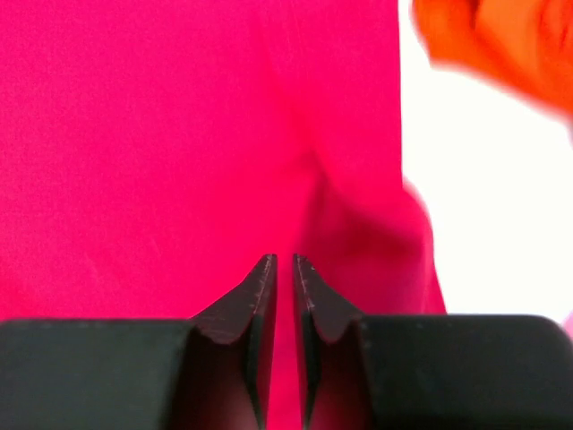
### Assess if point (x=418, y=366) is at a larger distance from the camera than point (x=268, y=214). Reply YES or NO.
NO.

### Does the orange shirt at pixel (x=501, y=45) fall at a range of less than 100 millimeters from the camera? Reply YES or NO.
NO.

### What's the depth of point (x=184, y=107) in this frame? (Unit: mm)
212

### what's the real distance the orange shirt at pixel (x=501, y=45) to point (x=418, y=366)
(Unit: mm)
233

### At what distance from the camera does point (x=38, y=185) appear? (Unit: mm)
209

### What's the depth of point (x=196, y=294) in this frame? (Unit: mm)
212

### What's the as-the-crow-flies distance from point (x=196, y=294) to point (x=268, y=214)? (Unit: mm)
64

